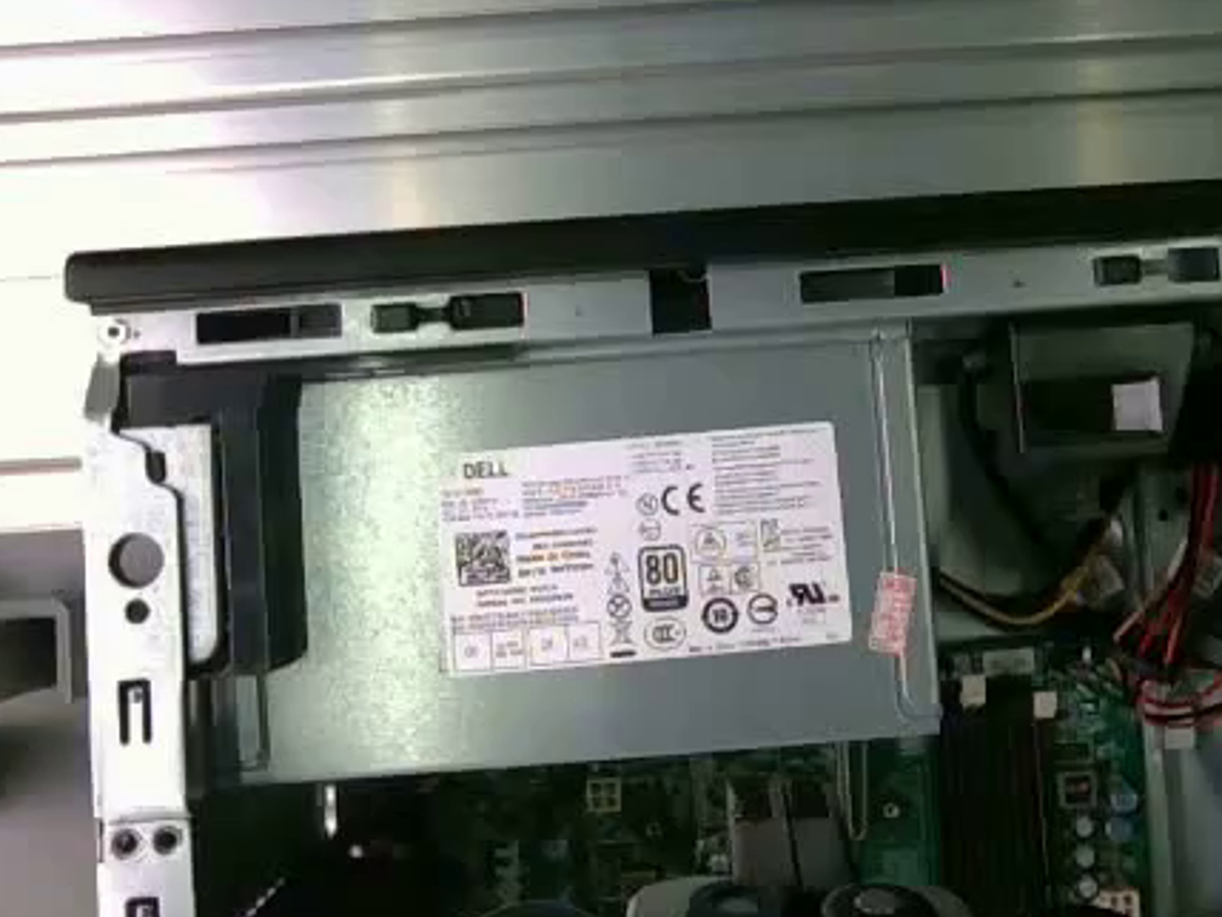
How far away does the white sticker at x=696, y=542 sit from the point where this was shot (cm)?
21.6 centimetres.
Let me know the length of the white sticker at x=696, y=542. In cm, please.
7.6 centimetres.
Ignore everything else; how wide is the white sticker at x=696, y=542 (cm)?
4.2 centimetres.
